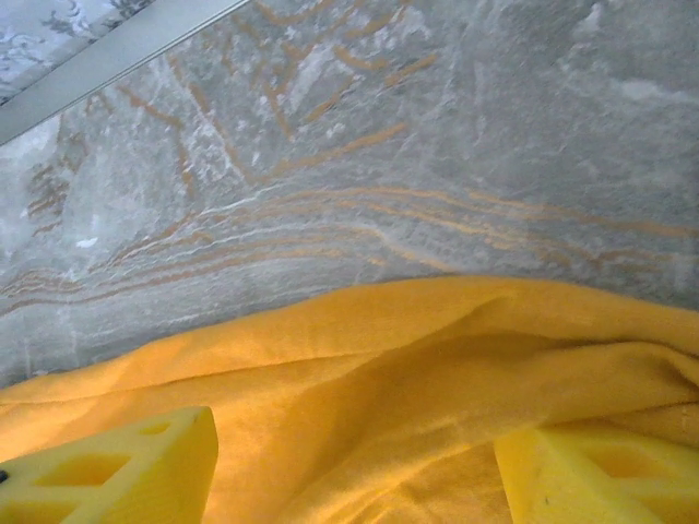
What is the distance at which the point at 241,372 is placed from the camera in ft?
0.424

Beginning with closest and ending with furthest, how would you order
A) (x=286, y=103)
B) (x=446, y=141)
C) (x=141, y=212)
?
(x=446, y=141), (x=286, y=103), (x=141, y=212)

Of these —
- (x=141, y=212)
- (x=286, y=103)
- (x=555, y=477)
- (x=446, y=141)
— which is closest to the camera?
(x=555, y=477)

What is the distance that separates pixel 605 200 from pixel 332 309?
0.225 ft

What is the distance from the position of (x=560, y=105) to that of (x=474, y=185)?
2.4cm

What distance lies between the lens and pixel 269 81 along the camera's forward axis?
12.6 centimetres

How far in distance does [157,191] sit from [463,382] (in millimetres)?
120

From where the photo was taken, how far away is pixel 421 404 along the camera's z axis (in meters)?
0.103

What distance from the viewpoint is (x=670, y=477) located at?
0.224 feet

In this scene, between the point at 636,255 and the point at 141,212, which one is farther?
the point at 141,212

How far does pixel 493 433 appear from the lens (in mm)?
93

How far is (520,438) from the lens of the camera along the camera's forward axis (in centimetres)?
9.0

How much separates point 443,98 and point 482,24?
1.8cm

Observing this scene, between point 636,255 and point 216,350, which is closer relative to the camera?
point 636,255

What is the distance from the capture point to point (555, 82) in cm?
9.1

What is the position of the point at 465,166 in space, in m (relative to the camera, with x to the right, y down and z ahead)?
(0.027, -0.023, 0.101)

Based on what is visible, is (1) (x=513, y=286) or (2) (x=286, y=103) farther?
(2) (x=286, y=103)

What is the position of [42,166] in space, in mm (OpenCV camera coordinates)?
(-135, -42, 184)

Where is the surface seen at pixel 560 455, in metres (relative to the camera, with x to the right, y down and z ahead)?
(0.037, 0.034, 0.075)

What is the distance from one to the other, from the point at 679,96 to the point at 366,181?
0.068m

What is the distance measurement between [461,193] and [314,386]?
65 mm

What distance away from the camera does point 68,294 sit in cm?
17.9

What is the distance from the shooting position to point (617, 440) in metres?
0.078
